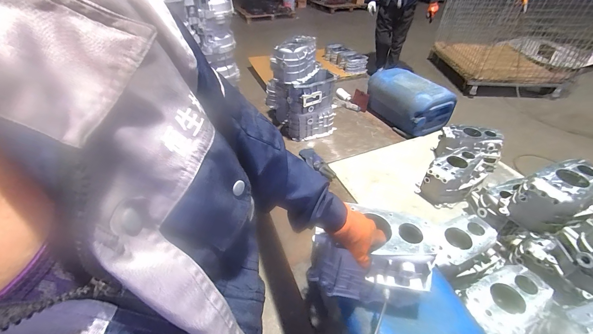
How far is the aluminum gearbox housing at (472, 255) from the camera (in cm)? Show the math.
Edges: (466, 214), (466, 287)
Actual size: about 23.4 cm
Size in the image = 287 - 214 = 73 px
Focal length: about 260 px
Distance = focal length * actual size / size in the image = 260 * 23.4 / 73 = 83.3 cm
